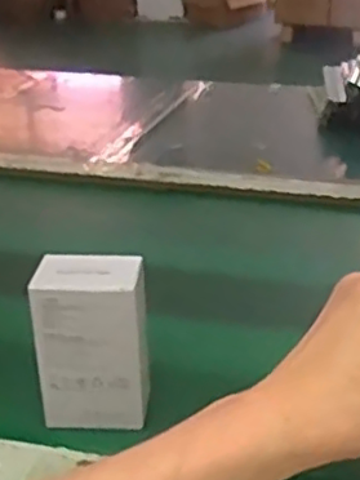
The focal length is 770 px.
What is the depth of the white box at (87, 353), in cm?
48.2
